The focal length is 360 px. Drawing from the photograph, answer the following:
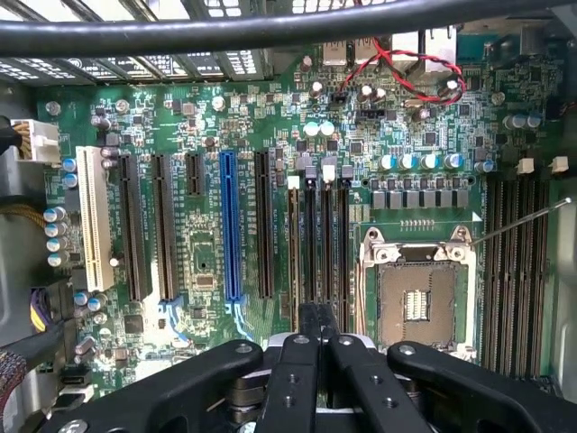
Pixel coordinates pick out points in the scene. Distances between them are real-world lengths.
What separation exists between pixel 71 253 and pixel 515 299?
0.287 metres

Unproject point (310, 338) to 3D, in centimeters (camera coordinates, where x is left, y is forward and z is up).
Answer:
(-0.7, 11.7, -3.9)

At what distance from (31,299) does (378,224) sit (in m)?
0.207

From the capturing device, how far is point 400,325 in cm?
22.9

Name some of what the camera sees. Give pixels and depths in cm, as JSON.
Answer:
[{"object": "processor socket", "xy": [419, 292], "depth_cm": 22.7}]

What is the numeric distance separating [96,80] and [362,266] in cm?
19.6

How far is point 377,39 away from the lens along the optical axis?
0.638 ft

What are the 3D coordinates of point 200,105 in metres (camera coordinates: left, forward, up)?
(0.053, 0.215, 0.070)

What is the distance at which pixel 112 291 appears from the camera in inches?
8.92

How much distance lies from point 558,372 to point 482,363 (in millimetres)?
47

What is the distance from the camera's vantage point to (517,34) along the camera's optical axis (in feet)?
0.642

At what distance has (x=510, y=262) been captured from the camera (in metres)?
0.224

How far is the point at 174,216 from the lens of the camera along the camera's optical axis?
0.729 ft

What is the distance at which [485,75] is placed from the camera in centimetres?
21.5

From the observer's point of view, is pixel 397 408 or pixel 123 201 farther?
pixel 123 201

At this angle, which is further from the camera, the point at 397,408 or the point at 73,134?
the point at 73,134

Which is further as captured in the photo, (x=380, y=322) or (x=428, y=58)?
(x=380, y=322)

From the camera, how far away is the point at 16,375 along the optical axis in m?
0.155
